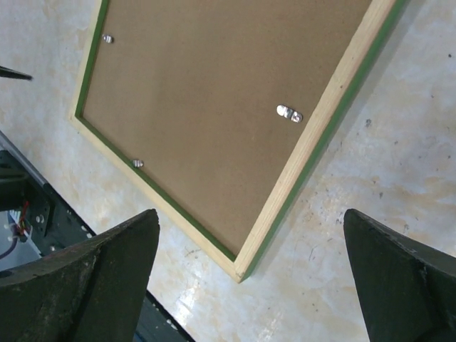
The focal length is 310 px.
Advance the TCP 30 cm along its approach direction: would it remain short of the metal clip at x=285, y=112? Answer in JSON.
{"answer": false}
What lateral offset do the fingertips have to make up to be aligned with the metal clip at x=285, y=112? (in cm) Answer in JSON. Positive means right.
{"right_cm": 2.6}
